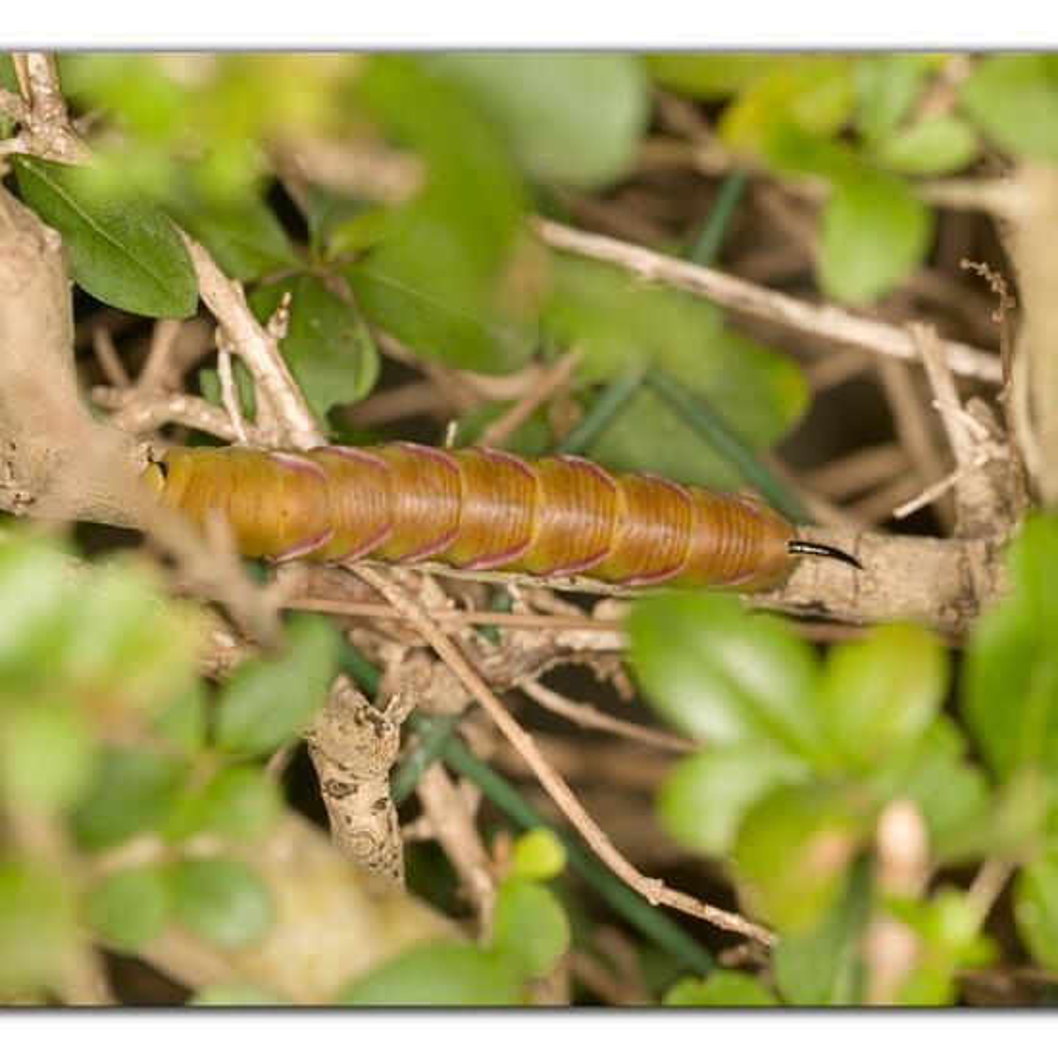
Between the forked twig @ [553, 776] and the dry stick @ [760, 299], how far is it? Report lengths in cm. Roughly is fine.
8 cm
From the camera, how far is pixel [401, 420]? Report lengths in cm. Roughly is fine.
36 cm
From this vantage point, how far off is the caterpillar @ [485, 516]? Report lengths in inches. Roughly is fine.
10 in
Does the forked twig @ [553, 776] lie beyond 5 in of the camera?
Yes
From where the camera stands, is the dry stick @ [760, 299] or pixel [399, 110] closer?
Pixel [399, 110]
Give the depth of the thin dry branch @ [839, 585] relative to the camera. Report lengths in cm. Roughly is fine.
28 cm
